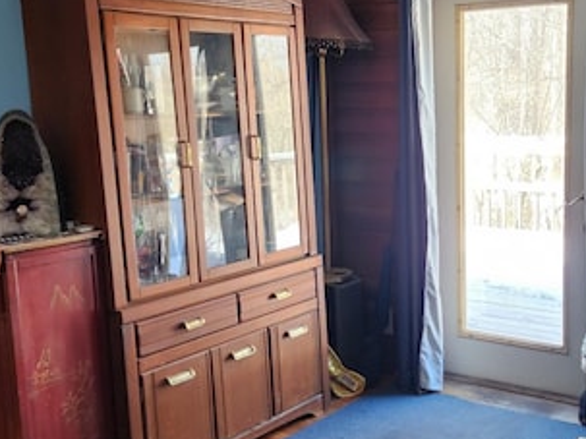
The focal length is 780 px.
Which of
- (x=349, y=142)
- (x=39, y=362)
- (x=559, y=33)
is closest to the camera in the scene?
(x=39, y=362)

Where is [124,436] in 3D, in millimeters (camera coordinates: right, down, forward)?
(-573, 754, 2851)

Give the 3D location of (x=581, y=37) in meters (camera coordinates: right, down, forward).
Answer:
(1.24, -0.79, 3.20)

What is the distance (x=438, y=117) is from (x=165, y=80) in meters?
1.39

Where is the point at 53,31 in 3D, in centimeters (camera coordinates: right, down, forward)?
(-79, -63, 276)

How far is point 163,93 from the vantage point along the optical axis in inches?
115

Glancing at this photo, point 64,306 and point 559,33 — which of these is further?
point 559,33

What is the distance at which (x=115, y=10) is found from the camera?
2.69 m

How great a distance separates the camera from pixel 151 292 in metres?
2.91

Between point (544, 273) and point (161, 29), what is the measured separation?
1.97m

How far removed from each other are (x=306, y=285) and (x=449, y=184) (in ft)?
2.88

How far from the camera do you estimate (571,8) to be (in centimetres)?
322

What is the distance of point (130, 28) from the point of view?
2.77m

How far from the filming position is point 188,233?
303 centimetres

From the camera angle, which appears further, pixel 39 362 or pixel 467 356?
pixel 467 356

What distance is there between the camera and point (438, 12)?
3.66m

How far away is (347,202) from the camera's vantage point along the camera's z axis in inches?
161

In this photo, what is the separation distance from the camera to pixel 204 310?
3.06 metres

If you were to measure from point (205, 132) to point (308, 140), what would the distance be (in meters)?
0.52

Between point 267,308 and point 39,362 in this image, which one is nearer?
point 39,362

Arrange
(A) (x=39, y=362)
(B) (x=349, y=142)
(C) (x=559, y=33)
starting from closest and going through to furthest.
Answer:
1. (A) (x=39, y=362)
2. (C) (x=559, y=33)
3. (B) (x=349, y=142)

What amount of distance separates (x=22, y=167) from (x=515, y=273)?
2.16 metres

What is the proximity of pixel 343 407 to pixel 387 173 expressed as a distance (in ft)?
3.82
